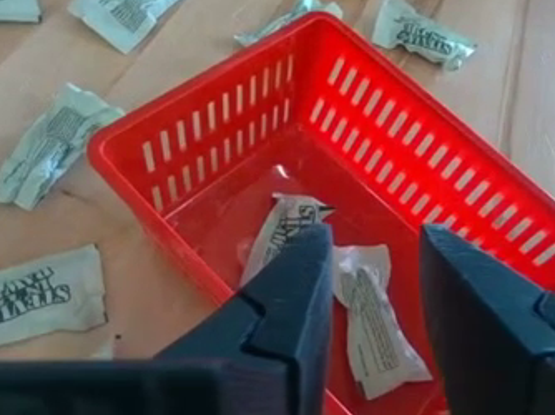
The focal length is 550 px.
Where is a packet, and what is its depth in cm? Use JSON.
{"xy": [37, 297], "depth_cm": 18.1}
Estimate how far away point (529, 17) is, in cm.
35.9
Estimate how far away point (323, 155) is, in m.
0.250
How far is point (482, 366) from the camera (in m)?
0.076
